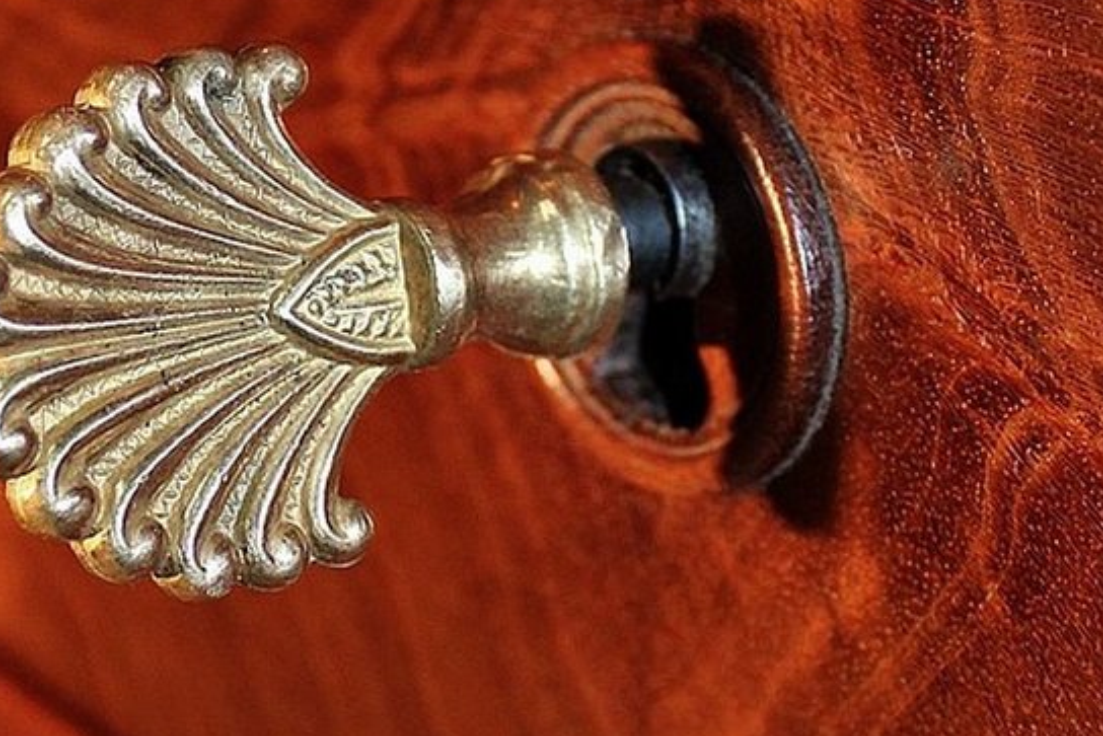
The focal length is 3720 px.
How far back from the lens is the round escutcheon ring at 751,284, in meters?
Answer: About 0.225 meters.
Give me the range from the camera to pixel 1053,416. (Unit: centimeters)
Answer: About 20.7 centimeters.
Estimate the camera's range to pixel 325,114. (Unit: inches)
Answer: About 10.0 inches.
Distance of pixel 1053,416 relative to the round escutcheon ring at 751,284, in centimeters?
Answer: About 2.4 centimeters.
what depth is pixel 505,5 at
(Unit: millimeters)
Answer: About 236 millimeters.
